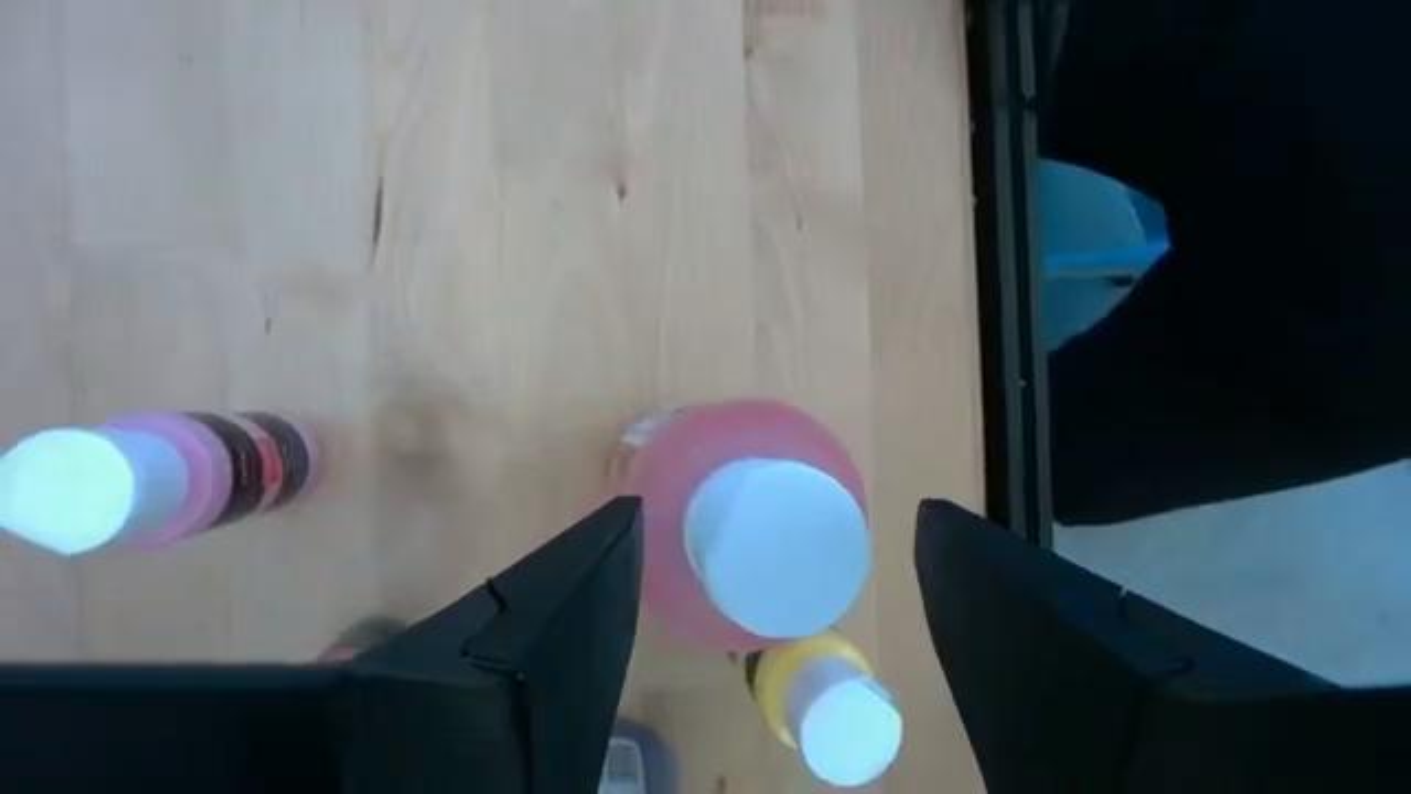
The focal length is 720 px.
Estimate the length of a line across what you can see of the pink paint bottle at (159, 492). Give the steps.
True size ≈ 3.3 cm
Endpoints: (153, 412), (164, 544)
Size in pixels = sqrt((164 - 153)^2 + (544 - 412)^2) = 132 px
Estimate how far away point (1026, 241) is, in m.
0.297
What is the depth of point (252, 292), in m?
0.248
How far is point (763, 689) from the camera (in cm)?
20.4
